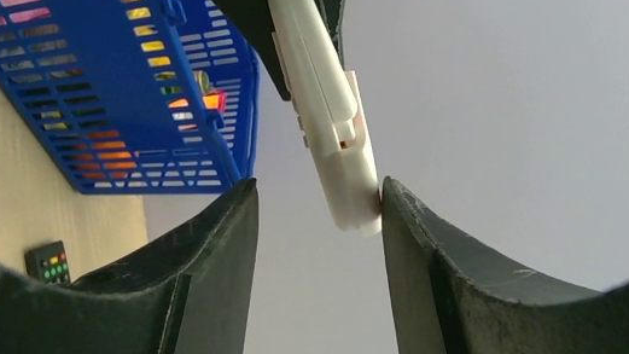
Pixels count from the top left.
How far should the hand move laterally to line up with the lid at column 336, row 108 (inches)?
right 0.2 inches
